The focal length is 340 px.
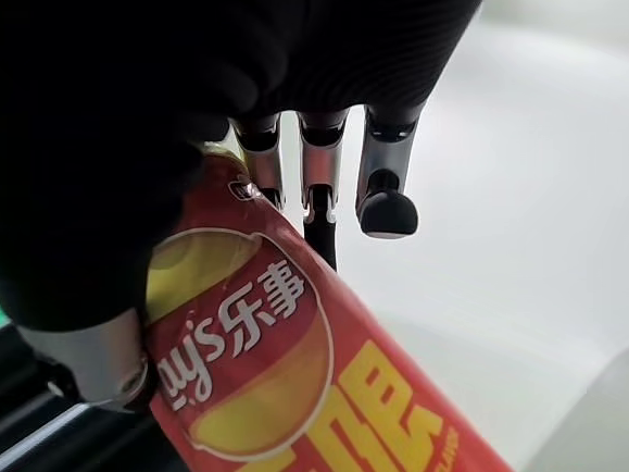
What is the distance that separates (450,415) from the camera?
0.295 feet

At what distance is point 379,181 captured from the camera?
5.22 inches

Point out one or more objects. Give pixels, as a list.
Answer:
- red tube (319, 411)

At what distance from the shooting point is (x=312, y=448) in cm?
7.7

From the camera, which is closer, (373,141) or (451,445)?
(451,445)

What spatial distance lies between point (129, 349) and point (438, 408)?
0.254 ft

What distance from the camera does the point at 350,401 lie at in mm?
83

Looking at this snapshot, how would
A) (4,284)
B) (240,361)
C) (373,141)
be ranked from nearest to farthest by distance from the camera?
(4,284) < (240,361) < (373,141)

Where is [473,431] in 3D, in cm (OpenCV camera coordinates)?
(4.2, 5.2, 9.1)

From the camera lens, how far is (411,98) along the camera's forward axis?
0.292 ft

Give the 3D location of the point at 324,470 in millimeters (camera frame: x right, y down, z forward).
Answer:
(2, 53, 75)

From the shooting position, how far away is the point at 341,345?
0.284 feet

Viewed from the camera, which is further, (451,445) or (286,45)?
(451,445)

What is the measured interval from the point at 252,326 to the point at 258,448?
27 millimetres

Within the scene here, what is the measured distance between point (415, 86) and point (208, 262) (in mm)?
67

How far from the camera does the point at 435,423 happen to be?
0.09 metres

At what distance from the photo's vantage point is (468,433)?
0.09 metres
